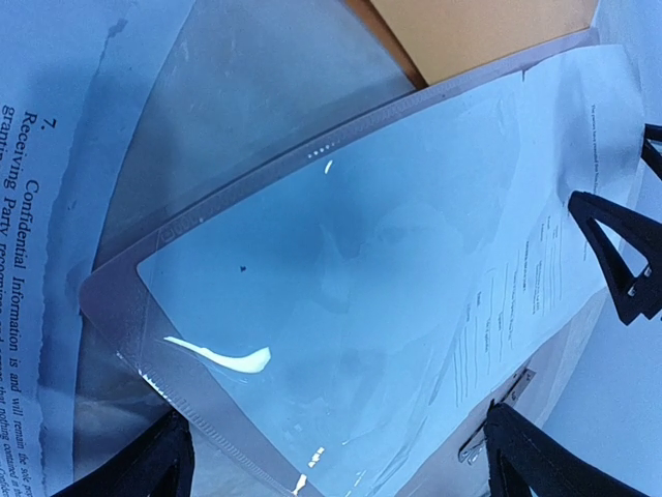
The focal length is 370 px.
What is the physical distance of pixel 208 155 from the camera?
77 millimetres

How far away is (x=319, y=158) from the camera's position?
0.305ft

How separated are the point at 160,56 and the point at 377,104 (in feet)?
0.20

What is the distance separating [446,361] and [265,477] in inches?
4.03

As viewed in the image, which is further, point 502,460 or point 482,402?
point 482,402

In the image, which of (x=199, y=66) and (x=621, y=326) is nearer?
(x=199, y=66)

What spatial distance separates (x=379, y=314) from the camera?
126mm

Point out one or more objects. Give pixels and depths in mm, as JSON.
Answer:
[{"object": "sheet", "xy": [538, 238], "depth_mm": 192}]

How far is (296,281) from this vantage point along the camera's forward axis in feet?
0.33

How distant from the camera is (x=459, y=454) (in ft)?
0.83

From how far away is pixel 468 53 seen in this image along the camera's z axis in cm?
11.4

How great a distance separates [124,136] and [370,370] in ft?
0.38

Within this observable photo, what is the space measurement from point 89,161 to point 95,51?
0.074ft

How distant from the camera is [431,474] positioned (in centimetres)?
23.4

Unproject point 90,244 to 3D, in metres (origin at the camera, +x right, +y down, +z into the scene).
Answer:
(-0.051, -0.001, 0.066)

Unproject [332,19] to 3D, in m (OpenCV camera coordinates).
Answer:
(0.000, -0.059, 0.082)

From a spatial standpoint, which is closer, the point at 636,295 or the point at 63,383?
the point at 63,383

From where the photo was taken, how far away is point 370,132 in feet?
0.33
